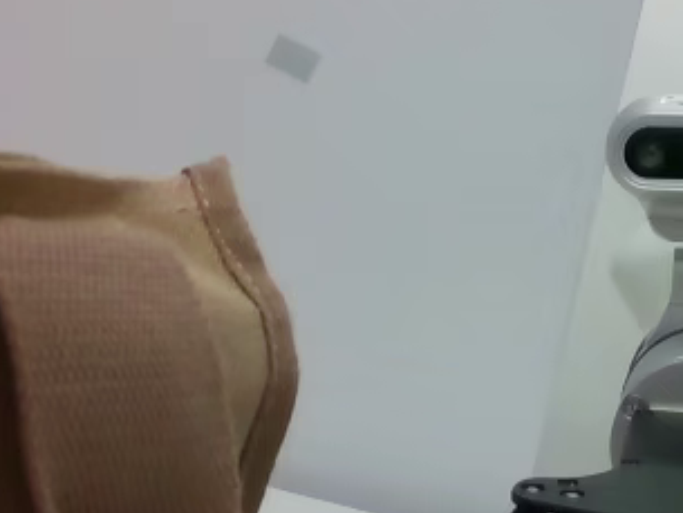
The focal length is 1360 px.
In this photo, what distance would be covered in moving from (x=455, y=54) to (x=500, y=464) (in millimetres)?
329

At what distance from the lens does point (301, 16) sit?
3.537 ft

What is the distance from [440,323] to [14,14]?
415 mm

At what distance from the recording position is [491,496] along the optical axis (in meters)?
1.096

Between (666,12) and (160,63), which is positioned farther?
(666,12)

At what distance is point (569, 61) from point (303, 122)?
0.214 metres

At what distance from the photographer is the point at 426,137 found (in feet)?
3.515

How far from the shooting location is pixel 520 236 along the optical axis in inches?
42.03

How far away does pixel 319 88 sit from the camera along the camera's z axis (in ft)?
3.551

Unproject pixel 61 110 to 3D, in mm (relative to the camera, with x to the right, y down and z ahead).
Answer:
(-222, -115, 1118)

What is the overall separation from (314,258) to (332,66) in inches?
6.01

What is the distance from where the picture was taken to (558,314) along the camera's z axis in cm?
106.9

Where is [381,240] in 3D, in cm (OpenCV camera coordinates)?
(3.2, -1.3, 108.7)

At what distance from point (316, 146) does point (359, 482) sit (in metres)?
0.275

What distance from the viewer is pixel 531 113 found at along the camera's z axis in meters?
1.055

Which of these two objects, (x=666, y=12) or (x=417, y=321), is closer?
(x=417, y=321)

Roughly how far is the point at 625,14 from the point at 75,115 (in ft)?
1.446

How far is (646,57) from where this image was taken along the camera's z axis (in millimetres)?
1664

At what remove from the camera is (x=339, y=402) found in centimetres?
110.7

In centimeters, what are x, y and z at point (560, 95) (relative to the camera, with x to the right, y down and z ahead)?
(16.9, -12.5, 104.9)
